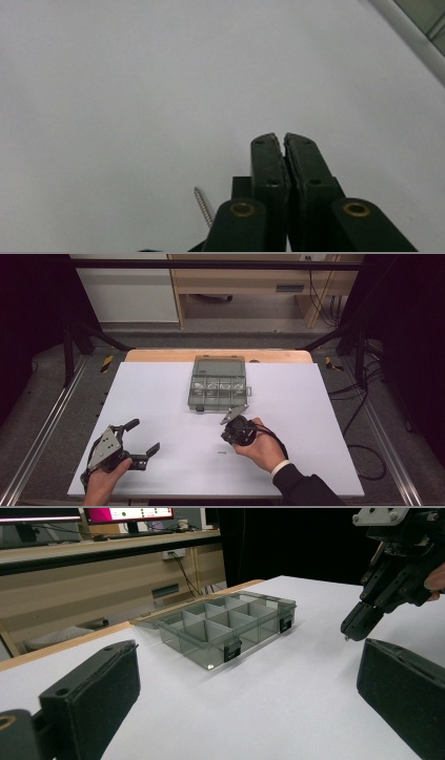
Q: Determine the distance from the spot at pixel column 89, row 143 to the spot at pixel column 296, row 67.
a) 0.013 m
b) 0.113 m
c) 0.027 m
d) 0.056 m
A: b) 0.113 m
Q: How much distance lies between the screw at column 203, row 207 and the spot at pixel column 330, row 87, point to point?
a) 0.089 m
b) 0.190 m
c) 0.019 m
d) 0.041 m
A: a) 0.089 m
Q: From where this photo was taken, how far away is the spot at pixel column 100, row 83?
a) 0.084 m
b) 0.041 m
c) 0.173 m
A: c) 0.173 m
Q: Let me check the distance from the spot at pixel column 442, row 83 to the spot at pixel column 100, row 83.
a) 0.738 m
b) 0.366 m
c) 0.181 m
d) 0.090 m
A: c) 0.181 m
